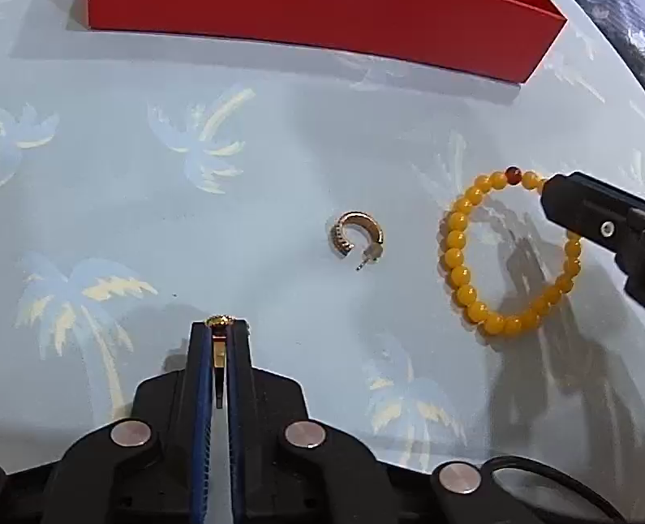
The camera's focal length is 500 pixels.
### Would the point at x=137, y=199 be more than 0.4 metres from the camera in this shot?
no

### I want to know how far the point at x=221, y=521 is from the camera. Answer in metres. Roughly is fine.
From the viewpoint of this photo, the point at x=221, y=521 is 0.12 metres away.

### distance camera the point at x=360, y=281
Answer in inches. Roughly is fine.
Looking through the camera, the point at x=360, y=281 is about 7 inches away.

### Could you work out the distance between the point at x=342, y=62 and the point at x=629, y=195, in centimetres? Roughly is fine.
The distance of the point at x=342, y=62 from the point at x=629, y=195 is about 14 centimetres.

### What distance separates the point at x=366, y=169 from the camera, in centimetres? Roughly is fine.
The distance from the camera to the point at x=366, y=169 is 19 centimetres.

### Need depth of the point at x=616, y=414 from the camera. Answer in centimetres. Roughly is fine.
From the viewpoint of this photo, the point at x=616, y=414 is 18 centimetres away.

